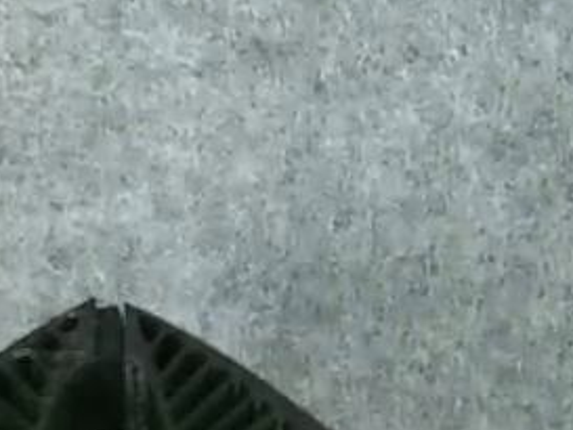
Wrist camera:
1. Pixel (441, 298) and pixel (213, 412): which one is nearer to the camera?
Pixel (213, 412).
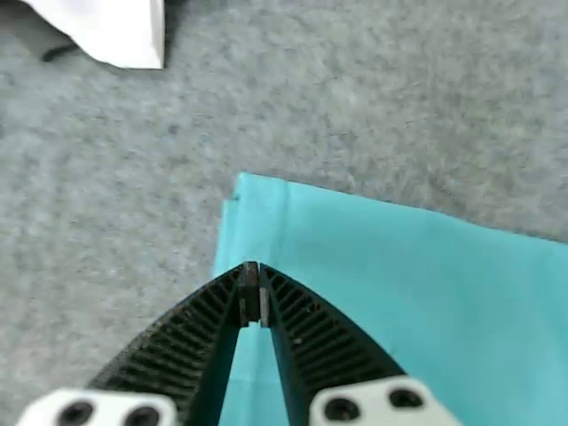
2. Pixel (177, 214) and pixel (375, 351): which one is nearer to the camera?
Pixel (375, 351).
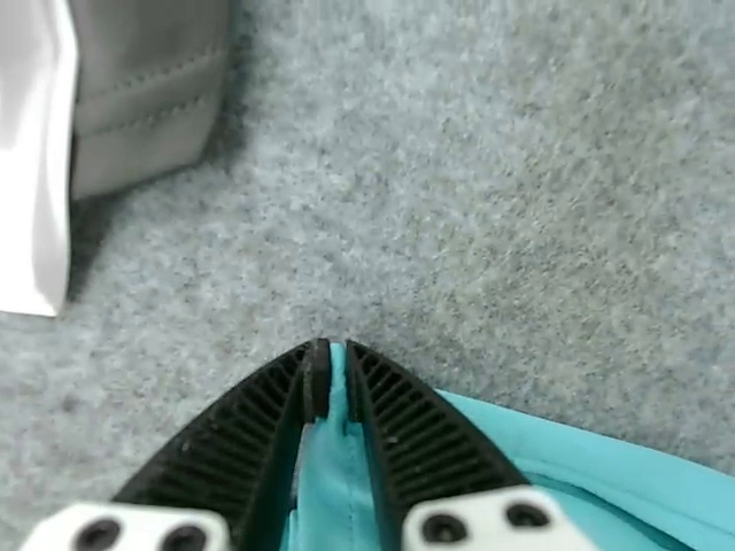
3. Pixel (349, 210) and pixel (718, 325): which one is nearer to the camera?
Pixel (349, 210).
